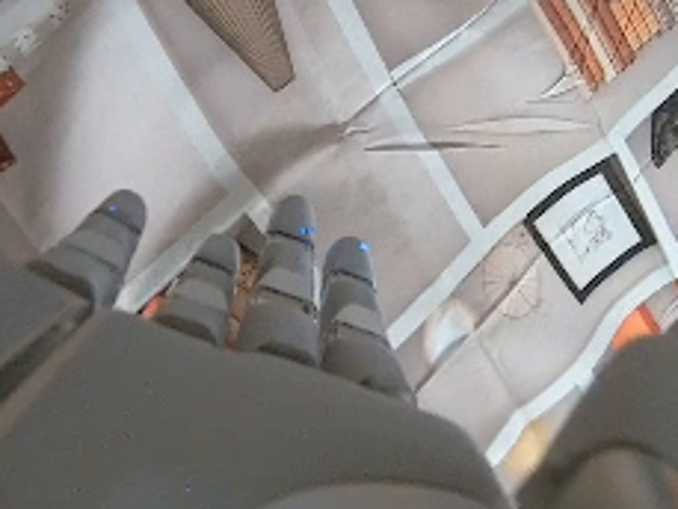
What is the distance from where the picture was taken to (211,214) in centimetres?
51.1

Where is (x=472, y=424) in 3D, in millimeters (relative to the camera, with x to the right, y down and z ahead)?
(114, 132, 571)

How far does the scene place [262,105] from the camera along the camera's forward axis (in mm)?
524

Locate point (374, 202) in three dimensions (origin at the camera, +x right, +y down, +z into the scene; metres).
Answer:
(0.030, -0.042, 0.547)

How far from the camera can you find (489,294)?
581mm

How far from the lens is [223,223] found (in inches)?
20.13

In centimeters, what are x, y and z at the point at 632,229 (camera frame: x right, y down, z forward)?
(28.9, -2.5, 64.5)

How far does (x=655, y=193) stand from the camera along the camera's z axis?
65.2 cm

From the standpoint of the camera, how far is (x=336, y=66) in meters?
0.540

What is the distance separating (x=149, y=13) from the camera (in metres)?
0.474

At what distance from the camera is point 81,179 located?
46.3cm

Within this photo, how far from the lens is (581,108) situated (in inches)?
24.10

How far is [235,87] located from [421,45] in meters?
0.166
